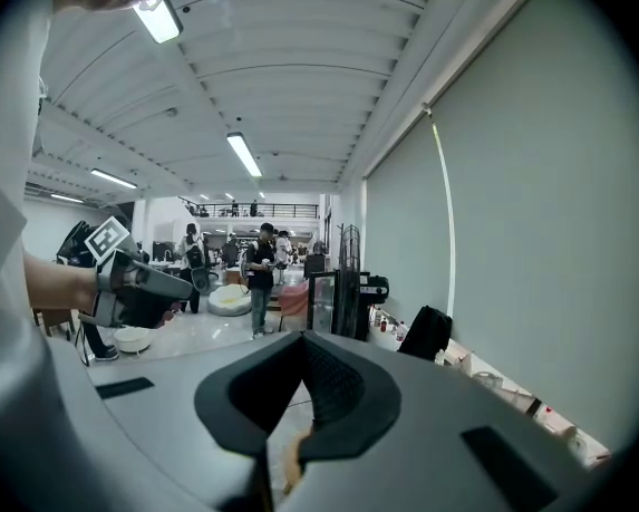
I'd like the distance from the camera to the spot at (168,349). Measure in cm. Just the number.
156
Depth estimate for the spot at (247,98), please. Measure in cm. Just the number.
137
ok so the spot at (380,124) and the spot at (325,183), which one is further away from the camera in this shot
spot at (325,183)
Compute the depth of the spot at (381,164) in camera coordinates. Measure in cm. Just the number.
230
